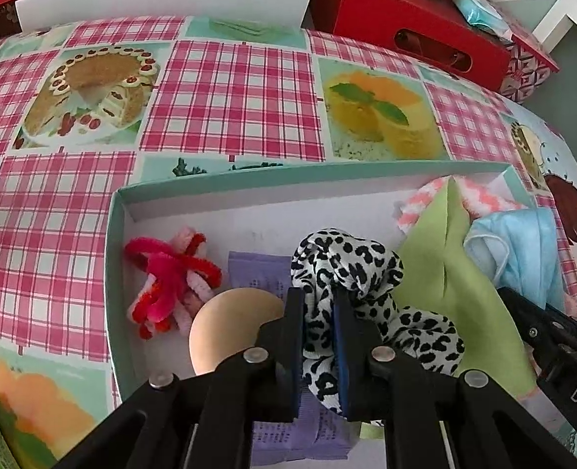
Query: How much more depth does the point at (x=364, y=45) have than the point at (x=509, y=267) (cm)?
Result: 14.7 cm
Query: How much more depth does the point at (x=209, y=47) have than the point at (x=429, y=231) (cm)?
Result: 6.1 cm
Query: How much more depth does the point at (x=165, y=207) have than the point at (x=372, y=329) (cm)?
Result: 5.4 cm
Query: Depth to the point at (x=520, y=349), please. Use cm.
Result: 10.3 cm
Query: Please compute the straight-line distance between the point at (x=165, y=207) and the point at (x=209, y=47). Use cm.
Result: 16.0 cm
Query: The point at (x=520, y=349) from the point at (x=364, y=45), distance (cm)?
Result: 31.4 cm
